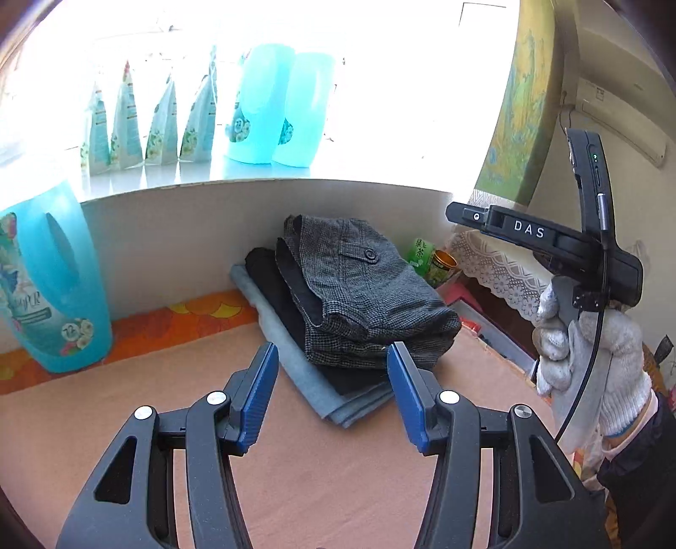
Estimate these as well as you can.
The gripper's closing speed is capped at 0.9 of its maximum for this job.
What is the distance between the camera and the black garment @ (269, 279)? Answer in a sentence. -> Looking through the camera, the black garment @ (269, 279) is about 33.8 cm away.
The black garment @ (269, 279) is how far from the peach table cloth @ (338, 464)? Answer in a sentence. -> Measured point to point, the peach table cloth @ (338, 464) and the black garment @ (269, 279) are 24.0 cm apart.
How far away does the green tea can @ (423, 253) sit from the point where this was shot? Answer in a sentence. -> Measured from the camera, the green tea can @ (423, 253) is 61.0 cm away.
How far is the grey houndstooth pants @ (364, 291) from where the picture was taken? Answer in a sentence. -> The grey houndstooth pants @ (364, 291) have a depth from the camera of 30.6 cm.
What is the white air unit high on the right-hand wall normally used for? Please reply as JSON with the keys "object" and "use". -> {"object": "air conditioner", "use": "cooling or heating the air in a room"}
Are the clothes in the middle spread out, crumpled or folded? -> Folded and stacked
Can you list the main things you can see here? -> There is a stack of clothes, several blue bottles and pouches, a green container, a gold can, a gloved hand holding a black device, a patterned curtain and a wall-mounted air conditioner.
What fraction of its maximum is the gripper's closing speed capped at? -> 0.9 of its maximum
